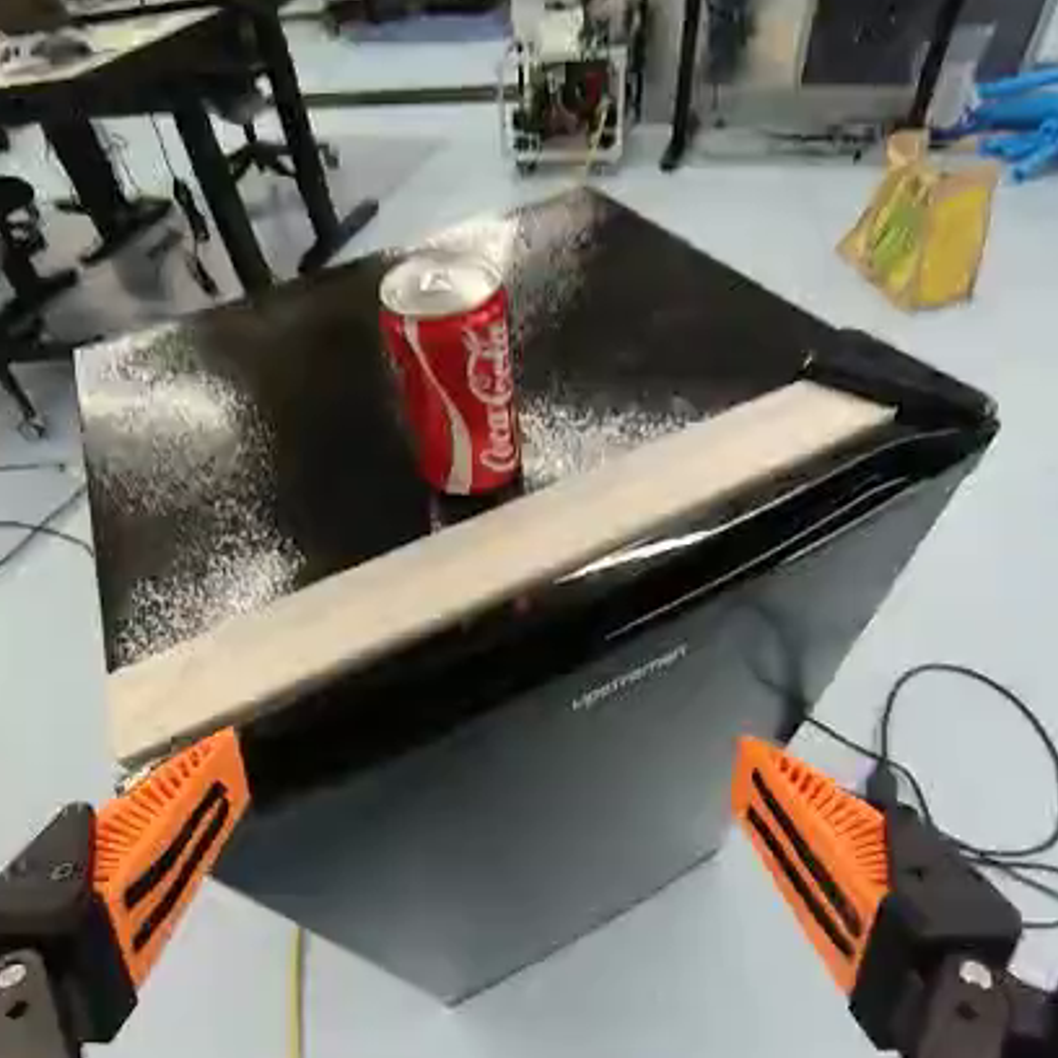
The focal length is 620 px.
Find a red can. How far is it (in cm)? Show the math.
Pixel: (462, 382)
Edges: (395, 379), (511, 368)
Apparent span = sqrt((511 - 395)**2 + (379 - 368)**2) = 117 px
Actual span ~ 5.5 cm
Depth = focal length * actual span / apparent span = 620 * 5.5 / 117 = 29.1 cm
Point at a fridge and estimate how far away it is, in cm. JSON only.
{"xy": [540, 799], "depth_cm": 41.3}
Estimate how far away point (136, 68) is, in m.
1.18
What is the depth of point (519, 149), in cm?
252.5
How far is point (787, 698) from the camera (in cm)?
50.7
